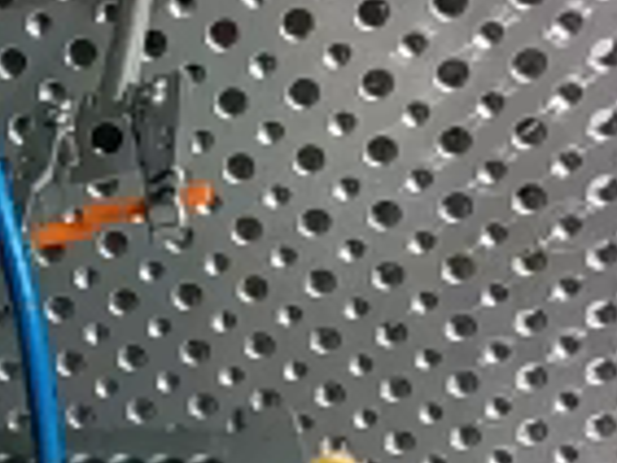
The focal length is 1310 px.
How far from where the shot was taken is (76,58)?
1.219ft

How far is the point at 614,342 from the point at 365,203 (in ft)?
0.29

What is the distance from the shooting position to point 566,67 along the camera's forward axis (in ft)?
1.24

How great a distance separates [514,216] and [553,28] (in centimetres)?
5.5

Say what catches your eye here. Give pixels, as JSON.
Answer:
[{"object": "wire clip", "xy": [115, 124]}]

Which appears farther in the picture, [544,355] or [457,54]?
[544,355]

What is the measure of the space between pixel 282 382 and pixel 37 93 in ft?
0.39

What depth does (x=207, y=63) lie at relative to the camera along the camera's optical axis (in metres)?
0.37

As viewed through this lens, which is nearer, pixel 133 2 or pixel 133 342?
pixel 133 2

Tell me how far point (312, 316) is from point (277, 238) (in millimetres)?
29

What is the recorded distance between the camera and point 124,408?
0.42 meters

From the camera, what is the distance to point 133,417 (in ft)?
1.38

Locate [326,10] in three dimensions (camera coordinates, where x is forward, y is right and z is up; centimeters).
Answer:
(36.7, 0.4, 6.0)

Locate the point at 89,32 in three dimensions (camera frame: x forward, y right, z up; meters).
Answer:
(0.365, -0.060, 0.056)

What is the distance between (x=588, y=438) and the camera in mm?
431

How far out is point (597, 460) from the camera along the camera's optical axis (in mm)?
435

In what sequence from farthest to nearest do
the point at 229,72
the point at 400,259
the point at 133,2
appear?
the point at 400,259 > the point at 229,72 > the point at 133,2

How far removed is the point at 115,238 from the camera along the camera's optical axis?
1.304 feet
